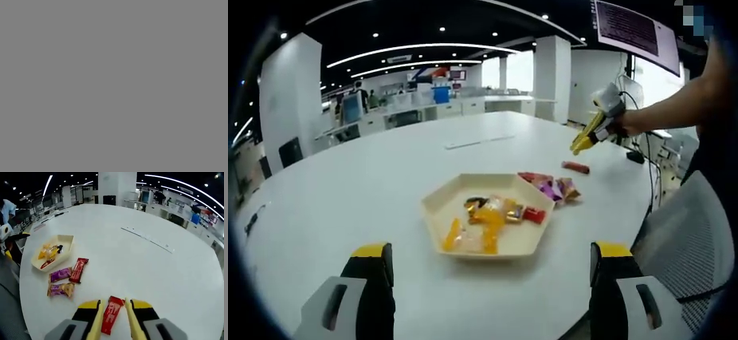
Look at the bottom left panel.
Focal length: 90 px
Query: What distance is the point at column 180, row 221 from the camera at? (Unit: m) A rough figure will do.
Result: About 2.14 m.
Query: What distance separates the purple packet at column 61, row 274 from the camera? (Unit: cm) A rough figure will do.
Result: I'd estimate 21 cm.
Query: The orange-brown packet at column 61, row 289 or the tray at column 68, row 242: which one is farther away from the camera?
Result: The tray is the more distant one.
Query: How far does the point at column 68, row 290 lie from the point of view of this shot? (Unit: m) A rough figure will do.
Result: It's roughly 0.17 m from the lens.
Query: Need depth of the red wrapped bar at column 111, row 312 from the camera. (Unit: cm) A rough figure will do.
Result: It's 14 cm away.
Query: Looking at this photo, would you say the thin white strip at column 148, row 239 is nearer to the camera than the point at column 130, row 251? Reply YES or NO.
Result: NO.
